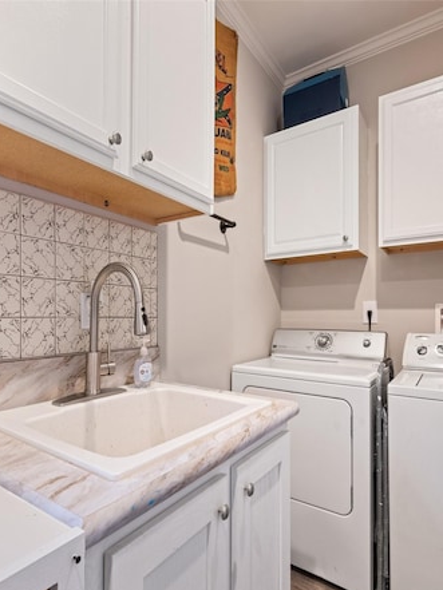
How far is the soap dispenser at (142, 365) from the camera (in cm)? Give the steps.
Endpoints: (144, 336), (144, 387)
True size ≈ 19.0 cm
Apparent size = 387 − 336 = 51 px
Focal length ≈ 360 px
Distance from the camera = focal length × true size / apparent size = 360 × 19.0 / 51 = 134.1 cm
